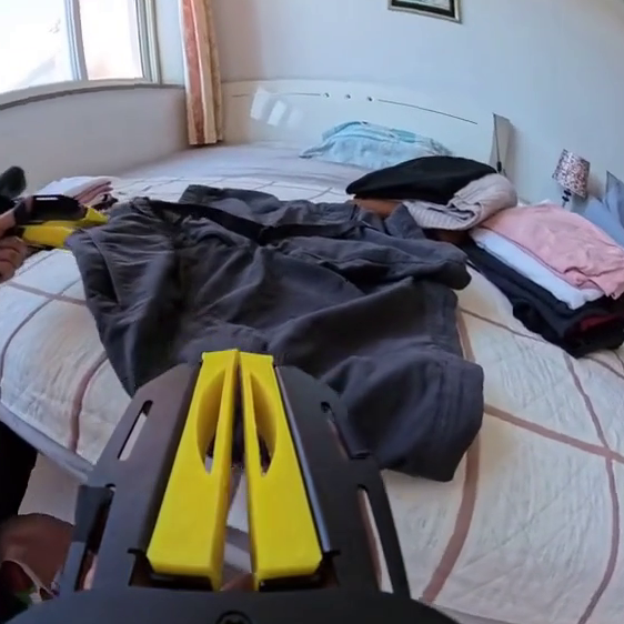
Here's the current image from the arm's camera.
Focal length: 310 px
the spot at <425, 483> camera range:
0.21m
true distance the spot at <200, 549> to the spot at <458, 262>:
0.43m
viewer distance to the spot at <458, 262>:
0.40m
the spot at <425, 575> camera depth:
0.17m
